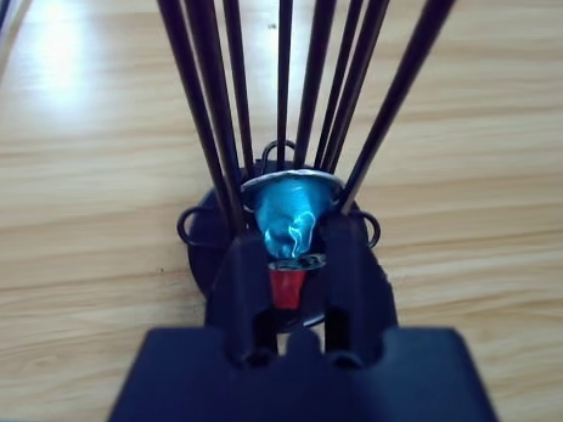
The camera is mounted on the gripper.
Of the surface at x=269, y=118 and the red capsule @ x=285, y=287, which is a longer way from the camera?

surface at x=269, y=118

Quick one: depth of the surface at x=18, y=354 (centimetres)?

19.5

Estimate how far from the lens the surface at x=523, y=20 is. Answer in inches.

12.4

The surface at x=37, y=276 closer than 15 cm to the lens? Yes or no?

no

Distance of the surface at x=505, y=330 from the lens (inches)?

8.2

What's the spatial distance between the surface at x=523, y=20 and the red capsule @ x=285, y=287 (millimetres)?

325

